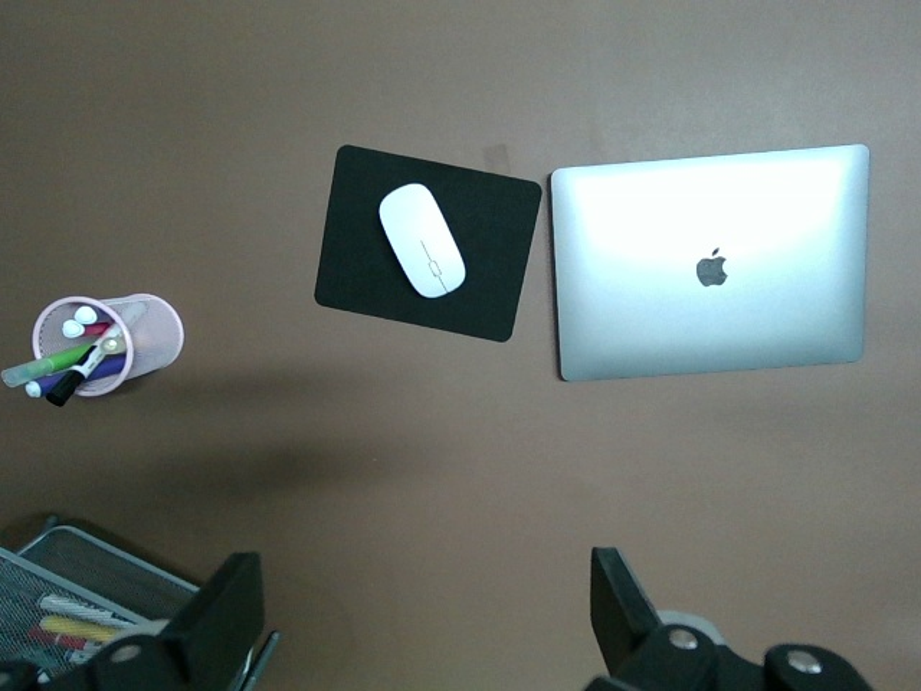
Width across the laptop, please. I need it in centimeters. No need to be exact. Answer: 21
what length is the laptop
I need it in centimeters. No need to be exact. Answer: 30
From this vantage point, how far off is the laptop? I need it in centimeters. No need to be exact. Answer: 54
